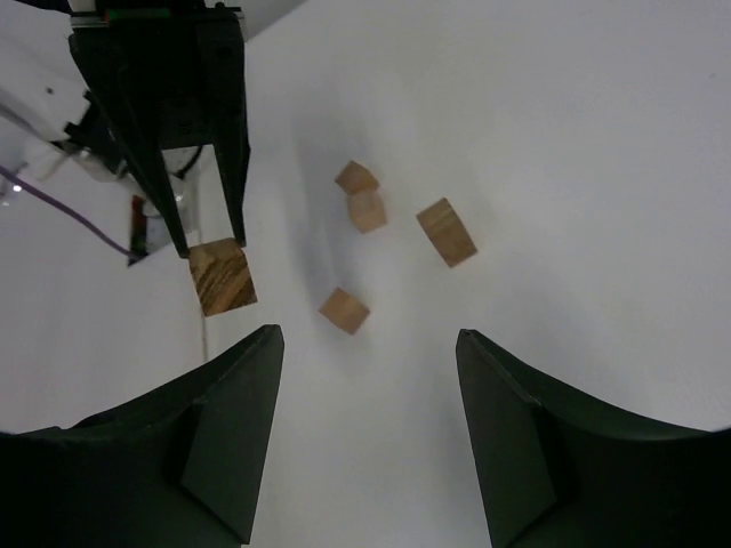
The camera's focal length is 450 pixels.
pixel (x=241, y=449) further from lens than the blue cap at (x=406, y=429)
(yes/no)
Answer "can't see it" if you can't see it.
can't see it
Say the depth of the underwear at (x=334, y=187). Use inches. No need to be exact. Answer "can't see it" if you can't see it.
can't see it
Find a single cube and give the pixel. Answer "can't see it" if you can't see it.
(x=344, y=311)
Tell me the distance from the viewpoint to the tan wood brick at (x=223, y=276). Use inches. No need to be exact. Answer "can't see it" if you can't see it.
About 9 inches
